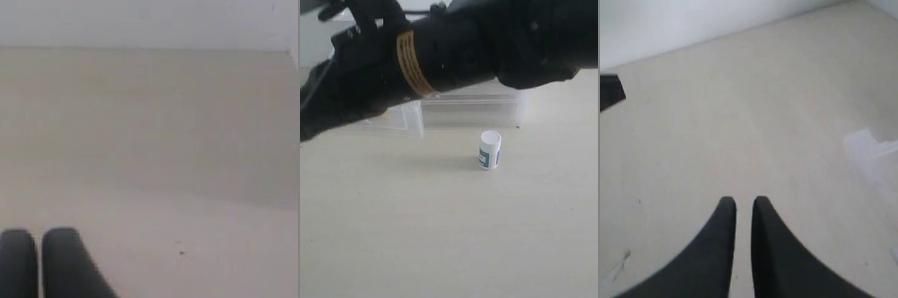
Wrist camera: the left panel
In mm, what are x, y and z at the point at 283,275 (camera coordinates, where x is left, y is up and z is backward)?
(-77, -73, -426)

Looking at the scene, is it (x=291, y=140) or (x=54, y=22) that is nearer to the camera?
(x=291, y=140)

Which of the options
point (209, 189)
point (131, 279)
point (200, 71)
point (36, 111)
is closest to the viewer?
point (131, 279)

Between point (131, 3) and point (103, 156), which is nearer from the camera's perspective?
point (103, 156)

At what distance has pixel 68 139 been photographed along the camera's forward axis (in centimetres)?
53.9

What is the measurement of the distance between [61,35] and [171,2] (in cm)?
11.4

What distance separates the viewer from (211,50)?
27.44 inches

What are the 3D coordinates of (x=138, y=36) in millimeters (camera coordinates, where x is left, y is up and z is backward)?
(11, 113, -690)

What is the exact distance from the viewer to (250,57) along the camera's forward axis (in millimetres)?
686

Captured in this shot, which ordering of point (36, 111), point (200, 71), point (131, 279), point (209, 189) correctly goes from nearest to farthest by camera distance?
1. point (131, 279)
2. point (209, 189)
3. point (36, 111)
4. point (200, 71)

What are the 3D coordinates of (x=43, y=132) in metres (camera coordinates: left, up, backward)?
(0.085, 0.013, -0.548)

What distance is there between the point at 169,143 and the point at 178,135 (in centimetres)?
1.5

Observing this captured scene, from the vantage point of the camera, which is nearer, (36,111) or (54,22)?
(36,111)

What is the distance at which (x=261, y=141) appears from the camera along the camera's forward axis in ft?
1.807

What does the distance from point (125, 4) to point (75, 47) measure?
0.068 meters

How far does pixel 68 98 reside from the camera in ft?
1.958

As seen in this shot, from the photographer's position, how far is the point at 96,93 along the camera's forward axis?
1.991 ft

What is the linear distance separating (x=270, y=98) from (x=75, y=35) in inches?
8.07

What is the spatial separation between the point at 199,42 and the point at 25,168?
0.269 metres

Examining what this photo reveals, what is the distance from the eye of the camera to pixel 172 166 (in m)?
0.513

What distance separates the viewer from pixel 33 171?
49.7 centimetres

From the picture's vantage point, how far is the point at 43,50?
2.256 ft

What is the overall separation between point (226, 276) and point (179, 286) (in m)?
0.030
